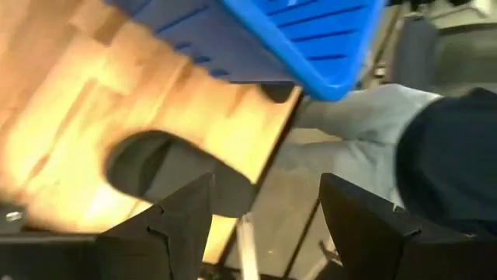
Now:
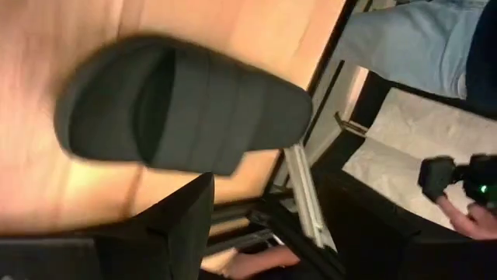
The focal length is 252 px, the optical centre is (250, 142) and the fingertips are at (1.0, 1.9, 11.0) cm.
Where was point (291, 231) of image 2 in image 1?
out of view
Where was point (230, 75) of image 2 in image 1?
[195, 154]
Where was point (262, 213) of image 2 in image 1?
[216, 274]
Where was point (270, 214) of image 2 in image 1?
[222, 276]
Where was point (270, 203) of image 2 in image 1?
[223, 272]
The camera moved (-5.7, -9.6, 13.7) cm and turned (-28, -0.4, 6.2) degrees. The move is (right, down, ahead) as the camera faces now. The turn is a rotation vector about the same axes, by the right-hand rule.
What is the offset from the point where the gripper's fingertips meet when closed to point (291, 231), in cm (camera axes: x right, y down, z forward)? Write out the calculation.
Same point in image 1: out of view, so can't triangulate
Depth by eye ≈ 32.1 cm
Right of the camera = (x − centre x) × depth / focal length = (291 − 250) × 32.1 / 252 = 5.2 cm
Down from the camera = (y − centre y) × depth / focal length = (231 − 142) × 32.1 / 252 = 11.3 cm
Offset = (right, down, depth) − fingertips = (5.2, 11.3, 32.1) − (1.0, 1.9, 11.0) = (4.2, 9.4, 21.1) cm
Would closing now pinch that exact spot? no
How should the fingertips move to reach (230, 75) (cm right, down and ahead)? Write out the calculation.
Same point in image 1: (195, 154)
Lens distortion: small
With the camera's turn undone = (195, 154) rotated by (28, 0.4, -6.2) degrees = (186, 30)
Shift in y = 30 − 75 = -45 px
Pixels from centre = 30 − 142 = -112 px
Depth = (focal length × move down − pixels from centre × move ahead) / shift = (252 × (-9.6) − (-112) × 13.7) / (-45) = (-2419.2 − (-1534.4)) / (-45) = -884.8 / (-45) = 19.7 cm
Right of the camera = (x − centre x) × depth / focal length = (230 − 250) × 19.7 / 252 = -1.6 cm
Down from the camera = (y − centre y) × depth / focal length = (75 − 142) × 19.7 / 252 = -5.2 cm
Offset = (right, down, depth) − fingertips = (-1.6, -5.2, 19.7) − (1.0, 1.9, 11.0) = (-2.6, -7.1, 8.7) cm
Would closing now pinch that exact spot? no
